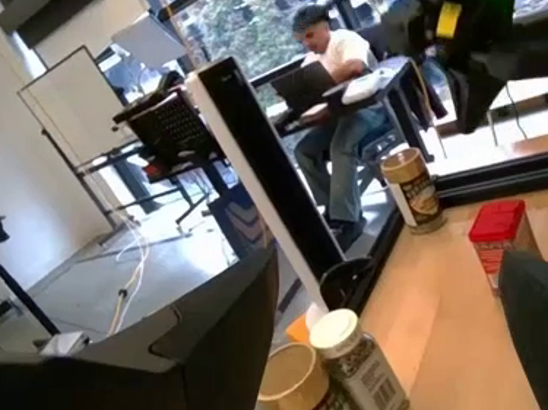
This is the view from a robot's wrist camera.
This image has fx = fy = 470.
Operator: A gripper sweeps horizontally across the image from the right edge to the left edge. Which does it pass first, the red lid or the white-lidded jar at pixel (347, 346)? Format: JSON
Robot: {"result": "the red lid"}
Operator: To get the red lid out of the picture by the shortest sideways route, do I slide it left or right? Format: JSON
Robot: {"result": "right"}
Operator: Turn the image upside down: which of the red lid or the white-lidded jar would now appear lower? Format: JSON
Robot: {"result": "the red lid"}
Operator: Cropping slivers off the image's upper edge, which object is lost sooner, the red lid or the white-lidded jar? Format: JSON
Robot: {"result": "the red lid"}
